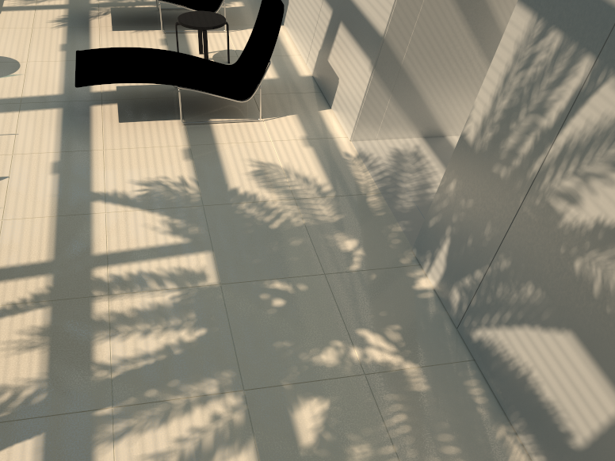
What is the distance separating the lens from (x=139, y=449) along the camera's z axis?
3.95m

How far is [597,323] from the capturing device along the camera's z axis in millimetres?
3669

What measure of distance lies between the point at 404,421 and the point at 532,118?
2.07 meters

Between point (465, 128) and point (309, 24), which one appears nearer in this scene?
point (465, 128)

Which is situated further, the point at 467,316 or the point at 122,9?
the point at 122,9

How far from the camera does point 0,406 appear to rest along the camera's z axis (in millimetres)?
4180

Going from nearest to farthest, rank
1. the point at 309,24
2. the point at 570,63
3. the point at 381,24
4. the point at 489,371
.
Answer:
the point at 570,63 < the point at 489,371 < the point at 381,24 < the point at 309,24

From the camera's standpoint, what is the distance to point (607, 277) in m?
3.66

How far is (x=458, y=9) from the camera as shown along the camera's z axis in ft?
22.7

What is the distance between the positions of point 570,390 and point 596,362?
257 millimetres

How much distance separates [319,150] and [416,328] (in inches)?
109

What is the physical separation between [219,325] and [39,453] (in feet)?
4.93

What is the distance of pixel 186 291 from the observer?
17.1ft

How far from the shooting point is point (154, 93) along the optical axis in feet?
26.6

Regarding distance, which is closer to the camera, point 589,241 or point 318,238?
point 589,241

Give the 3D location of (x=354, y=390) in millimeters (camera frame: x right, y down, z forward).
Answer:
(309, 1041, 4431)

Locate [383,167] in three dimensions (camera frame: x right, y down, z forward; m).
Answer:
(0.75, -0.60, 6.98)

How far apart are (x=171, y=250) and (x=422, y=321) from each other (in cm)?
209

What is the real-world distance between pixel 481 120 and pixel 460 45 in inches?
90.1

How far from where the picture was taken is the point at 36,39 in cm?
924

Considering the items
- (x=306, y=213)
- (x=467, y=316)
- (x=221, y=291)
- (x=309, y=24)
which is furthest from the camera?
(x=309, y=24)

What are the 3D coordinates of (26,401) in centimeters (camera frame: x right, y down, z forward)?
(-175, 106, 423)

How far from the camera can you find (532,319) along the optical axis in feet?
13.8
